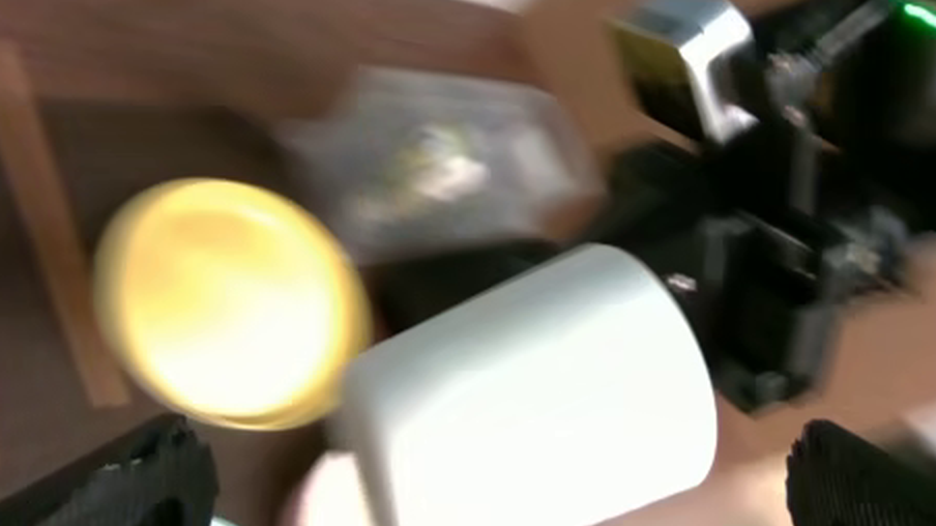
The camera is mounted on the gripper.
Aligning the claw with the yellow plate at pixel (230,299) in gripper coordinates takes 18.7 cm to the left and 19.1 cm down.
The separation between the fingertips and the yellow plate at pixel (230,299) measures 42.3 cm.
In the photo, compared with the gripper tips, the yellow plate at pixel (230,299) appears higher.
